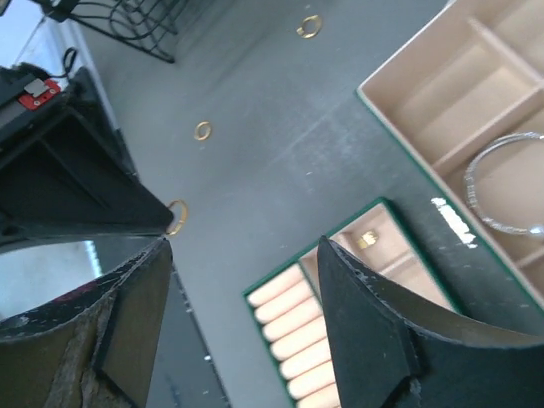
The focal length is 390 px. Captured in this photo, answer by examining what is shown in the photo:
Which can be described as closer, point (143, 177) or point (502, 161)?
point (502, 161)

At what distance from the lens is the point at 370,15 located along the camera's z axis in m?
0.349

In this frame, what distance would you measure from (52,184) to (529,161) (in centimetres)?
29.1

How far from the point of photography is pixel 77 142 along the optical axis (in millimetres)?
197

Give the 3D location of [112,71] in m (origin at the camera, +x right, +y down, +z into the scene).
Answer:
(-0.235, -0.195, 0.561)

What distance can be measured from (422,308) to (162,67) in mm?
492

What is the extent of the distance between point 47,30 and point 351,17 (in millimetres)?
606

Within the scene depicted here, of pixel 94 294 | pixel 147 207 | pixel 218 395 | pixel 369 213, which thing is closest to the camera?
pixel 94 294

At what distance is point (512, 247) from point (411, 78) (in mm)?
139

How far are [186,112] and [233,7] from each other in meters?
0.132

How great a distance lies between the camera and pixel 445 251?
11.62 inches

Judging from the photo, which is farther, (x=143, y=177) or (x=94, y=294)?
(x=143, y=177)

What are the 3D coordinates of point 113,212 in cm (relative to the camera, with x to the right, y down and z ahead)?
(-8.2, 0.4, 19.9)

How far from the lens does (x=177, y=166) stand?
0.460m

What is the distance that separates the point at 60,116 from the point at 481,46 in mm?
286

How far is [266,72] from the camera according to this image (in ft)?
1.331

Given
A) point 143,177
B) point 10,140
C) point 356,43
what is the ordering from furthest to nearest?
point 143,177, point 356,43, point 10,140

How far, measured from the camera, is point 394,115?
320 mm

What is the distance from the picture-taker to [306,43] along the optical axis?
38.3 centimetres

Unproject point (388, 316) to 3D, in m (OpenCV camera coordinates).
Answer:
(0.024, 0.023, 0.081)

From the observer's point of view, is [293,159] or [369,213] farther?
[293,159]

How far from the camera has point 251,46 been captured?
421mm

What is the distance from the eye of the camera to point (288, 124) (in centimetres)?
38.3
